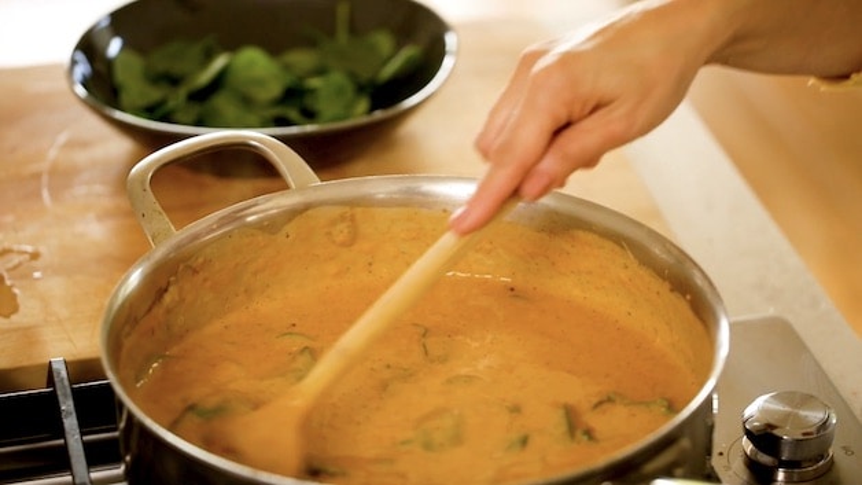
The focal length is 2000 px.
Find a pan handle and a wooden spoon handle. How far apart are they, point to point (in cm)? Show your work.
Pan handle: at (202, 146), depth: about 102.1 cm
Wooden spoon handle: at (387, 311), depth: about 93.3 cm
Difference in the image plane: about 12.6 cm
Depth difference = 102.1 - 93.3 = 8.8 cm
Total distance = sqrt(difference in the image plane^2 + depth difference^2) = sqrt(12.6^2 + 8.8^2) = 15.4 cm
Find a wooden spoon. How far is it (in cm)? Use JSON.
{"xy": [338, 362], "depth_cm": 92.8}
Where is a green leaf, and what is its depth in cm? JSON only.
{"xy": [255, 76], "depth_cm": 131.4}
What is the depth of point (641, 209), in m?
1.204
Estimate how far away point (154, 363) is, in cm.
101.1
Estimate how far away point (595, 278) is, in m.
1.056
